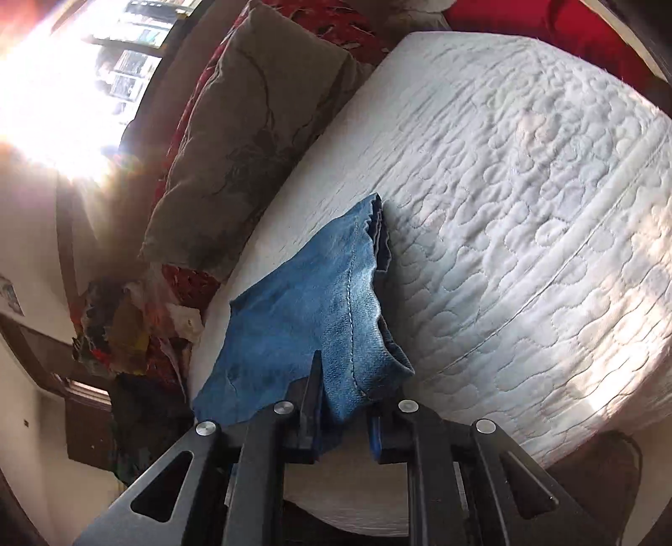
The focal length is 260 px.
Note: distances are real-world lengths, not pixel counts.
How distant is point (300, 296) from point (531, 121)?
274mm

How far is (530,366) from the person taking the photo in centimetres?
11.4

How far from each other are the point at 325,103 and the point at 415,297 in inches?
16.52

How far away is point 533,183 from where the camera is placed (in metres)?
0.13

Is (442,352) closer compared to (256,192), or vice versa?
(442,352)

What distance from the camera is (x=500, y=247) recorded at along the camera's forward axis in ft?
0.48

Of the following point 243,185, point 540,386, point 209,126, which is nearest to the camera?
point 540,386

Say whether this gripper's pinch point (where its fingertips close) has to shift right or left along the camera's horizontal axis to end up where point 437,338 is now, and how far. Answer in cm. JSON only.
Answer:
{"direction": "right", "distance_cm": 6.5}

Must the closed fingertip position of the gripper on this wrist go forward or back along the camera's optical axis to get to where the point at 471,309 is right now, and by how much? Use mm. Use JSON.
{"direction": "forward", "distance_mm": 26}

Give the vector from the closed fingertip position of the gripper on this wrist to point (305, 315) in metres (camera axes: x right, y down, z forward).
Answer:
(-0.038, -0.010, 0.121)

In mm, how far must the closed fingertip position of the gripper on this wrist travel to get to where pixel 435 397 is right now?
78

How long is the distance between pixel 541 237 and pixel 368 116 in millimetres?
298

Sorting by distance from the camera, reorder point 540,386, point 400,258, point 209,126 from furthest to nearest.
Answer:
1. point 209,126
2. point 400,258
3. point 540,386

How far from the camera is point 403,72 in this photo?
273 millimetres

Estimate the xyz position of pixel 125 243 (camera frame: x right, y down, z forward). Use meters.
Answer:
(-0.926, -0.192, 0.802)

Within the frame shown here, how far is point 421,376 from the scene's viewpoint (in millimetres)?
170

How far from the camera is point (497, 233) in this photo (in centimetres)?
14.9

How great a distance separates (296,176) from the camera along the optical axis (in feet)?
1.47

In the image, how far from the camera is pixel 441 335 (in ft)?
0.55

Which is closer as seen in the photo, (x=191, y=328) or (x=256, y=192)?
(x=256, y=192)

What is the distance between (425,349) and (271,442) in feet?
0.45

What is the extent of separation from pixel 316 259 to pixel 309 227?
10.2cm

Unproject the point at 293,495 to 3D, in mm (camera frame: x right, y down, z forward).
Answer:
(-66, 277, 259)

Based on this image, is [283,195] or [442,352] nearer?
[442,352]

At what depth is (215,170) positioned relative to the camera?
1.414ft

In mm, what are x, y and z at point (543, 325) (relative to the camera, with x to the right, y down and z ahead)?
(115, 21, 114)

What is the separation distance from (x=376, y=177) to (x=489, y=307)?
18.4 cm
